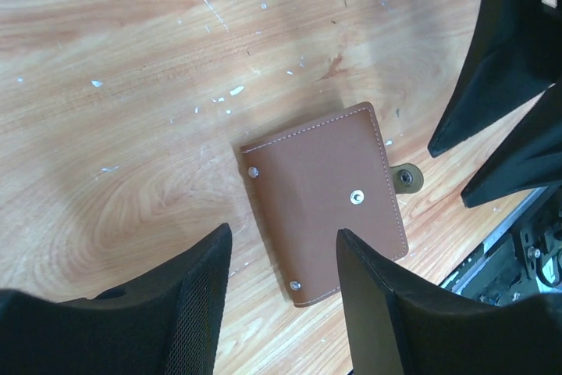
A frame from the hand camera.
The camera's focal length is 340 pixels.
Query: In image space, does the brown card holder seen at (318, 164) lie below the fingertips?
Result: no
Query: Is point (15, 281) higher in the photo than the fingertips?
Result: no
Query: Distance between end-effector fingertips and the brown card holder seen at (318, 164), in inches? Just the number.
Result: 2
